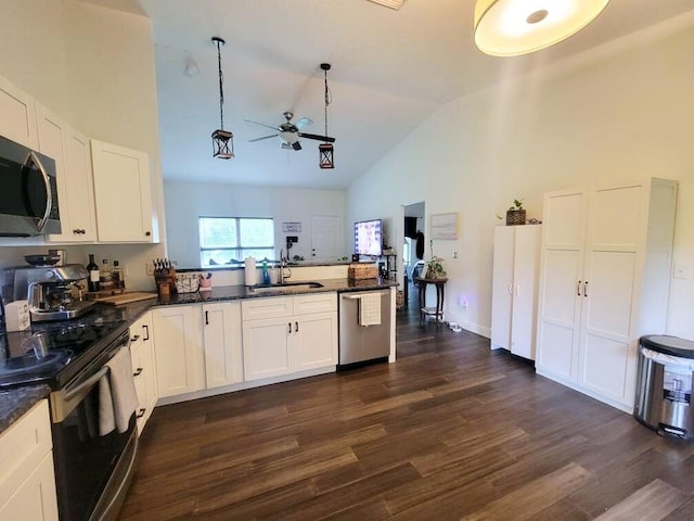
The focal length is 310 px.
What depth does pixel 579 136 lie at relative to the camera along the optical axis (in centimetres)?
324

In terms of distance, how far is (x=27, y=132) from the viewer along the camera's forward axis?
1634 mm

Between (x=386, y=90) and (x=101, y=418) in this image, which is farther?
(x=386, y=90)

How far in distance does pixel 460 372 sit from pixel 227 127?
4998 mm

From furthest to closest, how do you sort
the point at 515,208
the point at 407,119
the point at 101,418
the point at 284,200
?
1. the point at 284,200
2. the point at 407,119
3. the point at 515,208
4. the point at 101,418

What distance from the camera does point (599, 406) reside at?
264cm

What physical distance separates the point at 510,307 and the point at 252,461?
3.16 m

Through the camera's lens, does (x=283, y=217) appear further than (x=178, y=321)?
Yes

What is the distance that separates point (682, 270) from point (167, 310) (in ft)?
14.1

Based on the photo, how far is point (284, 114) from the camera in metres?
4.32

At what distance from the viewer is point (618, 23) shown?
2641 millimetres

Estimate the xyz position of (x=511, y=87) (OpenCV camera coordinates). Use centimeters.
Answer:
(210, -221, 391)

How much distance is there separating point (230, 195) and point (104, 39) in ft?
16.6

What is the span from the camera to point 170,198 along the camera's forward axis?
23.4ft

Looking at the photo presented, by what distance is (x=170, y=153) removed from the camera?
568 centimetres

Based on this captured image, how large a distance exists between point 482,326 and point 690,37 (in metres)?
3.48

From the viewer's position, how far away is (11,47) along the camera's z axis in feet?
6.32

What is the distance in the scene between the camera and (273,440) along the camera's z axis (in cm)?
224

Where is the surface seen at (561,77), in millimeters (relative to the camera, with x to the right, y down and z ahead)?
(2362, -2015, 3373)

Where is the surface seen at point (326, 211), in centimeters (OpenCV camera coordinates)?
(-57, -139, 863)

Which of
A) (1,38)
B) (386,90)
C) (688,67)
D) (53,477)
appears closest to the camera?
(53,477)

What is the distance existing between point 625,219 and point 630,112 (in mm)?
1134
